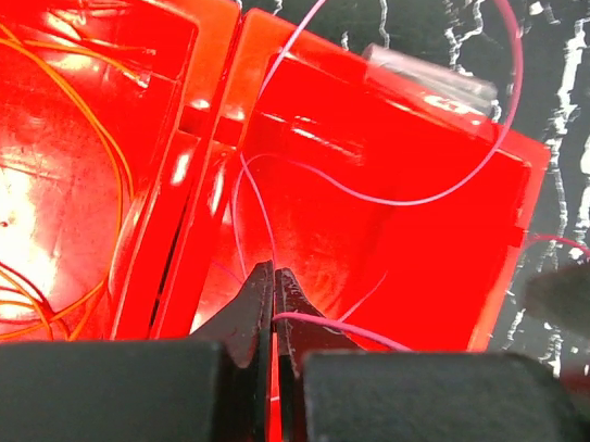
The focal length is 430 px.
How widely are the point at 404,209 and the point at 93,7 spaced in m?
0.16

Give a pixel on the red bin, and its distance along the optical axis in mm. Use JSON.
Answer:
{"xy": [390, 232], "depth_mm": 218}

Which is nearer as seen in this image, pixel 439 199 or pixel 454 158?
pixel 454 158

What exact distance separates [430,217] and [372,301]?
0.05 meters

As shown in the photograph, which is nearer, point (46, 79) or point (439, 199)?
point (46, 79)

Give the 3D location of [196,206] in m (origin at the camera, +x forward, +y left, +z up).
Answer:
(0.115, 0.027, 0.004)

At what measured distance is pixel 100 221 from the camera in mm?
179

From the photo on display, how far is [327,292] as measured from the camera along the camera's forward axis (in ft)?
0.72

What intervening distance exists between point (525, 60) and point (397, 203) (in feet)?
0.40

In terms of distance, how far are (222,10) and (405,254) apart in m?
0.14

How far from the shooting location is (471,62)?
23.3 cm

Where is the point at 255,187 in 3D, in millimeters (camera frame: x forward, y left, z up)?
(199, 18, 16)

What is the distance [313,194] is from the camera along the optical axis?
8.24 inches

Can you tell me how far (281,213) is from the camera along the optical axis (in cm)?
20.5

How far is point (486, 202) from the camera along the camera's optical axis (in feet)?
0.54

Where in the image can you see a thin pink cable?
(341, 328)

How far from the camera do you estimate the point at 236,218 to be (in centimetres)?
19.9

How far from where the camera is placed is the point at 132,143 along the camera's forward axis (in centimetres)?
17.9

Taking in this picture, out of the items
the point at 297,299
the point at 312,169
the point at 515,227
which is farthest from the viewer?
the point at 312,169
